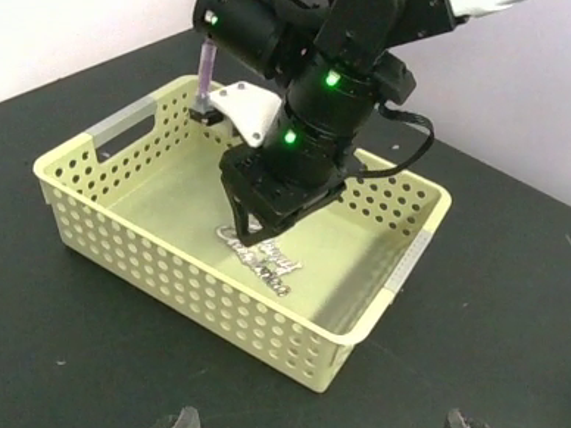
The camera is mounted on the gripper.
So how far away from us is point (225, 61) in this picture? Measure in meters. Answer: ~0.803 meters
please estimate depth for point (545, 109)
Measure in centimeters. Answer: ~67.5 centimeters
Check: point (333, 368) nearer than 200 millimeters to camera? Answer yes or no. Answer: no
